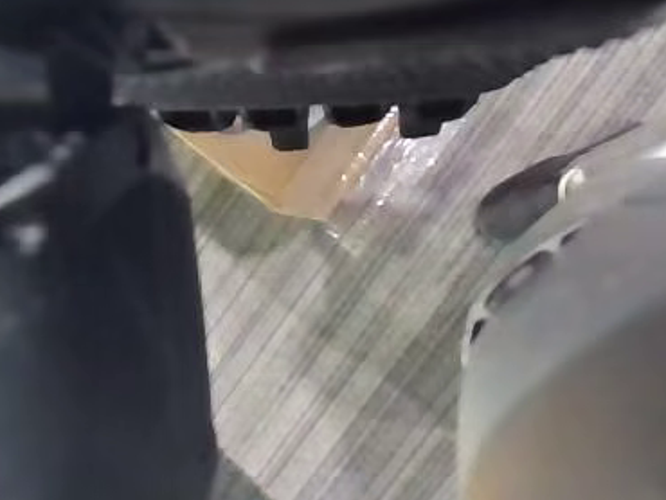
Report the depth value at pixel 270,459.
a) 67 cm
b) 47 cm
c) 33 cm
a
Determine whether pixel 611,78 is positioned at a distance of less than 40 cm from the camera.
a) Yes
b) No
b
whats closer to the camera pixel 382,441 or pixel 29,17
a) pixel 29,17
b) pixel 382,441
a
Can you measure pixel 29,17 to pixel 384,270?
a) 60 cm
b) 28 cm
a
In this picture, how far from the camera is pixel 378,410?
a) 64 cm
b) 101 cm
a
